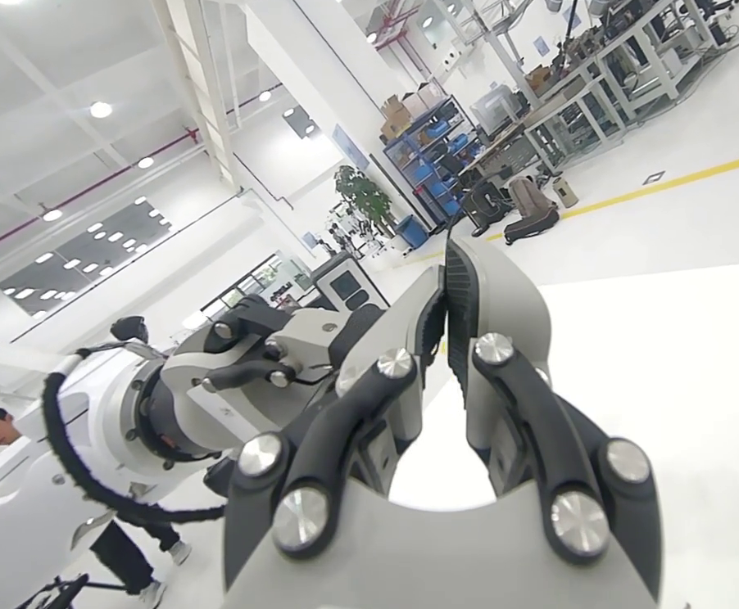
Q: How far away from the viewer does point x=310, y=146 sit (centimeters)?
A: about 714.6 centimeters
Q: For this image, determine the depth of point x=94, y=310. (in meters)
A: about 6.782 meters
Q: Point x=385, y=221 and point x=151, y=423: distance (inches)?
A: about 228.2 inches
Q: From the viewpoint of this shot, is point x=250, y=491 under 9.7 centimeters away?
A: yes
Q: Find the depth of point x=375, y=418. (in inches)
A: about 3.2 inches
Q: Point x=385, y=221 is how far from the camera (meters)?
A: about 5.837 meters
